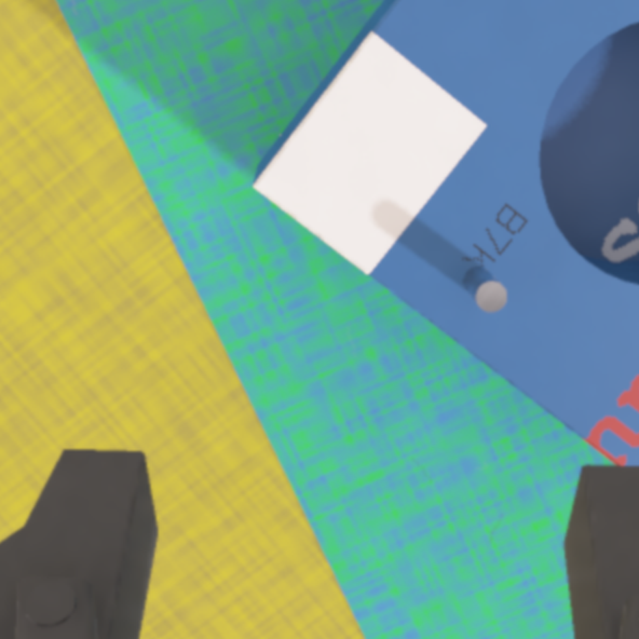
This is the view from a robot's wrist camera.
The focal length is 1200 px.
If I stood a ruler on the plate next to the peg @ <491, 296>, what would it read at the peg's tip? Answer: 0.5 inches
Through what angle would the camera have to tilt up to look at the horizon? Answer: 77 degrees
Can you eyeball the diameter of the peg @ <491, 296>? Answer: 0.2 inches
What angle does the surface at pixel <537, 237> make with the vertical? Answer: 90 degrees
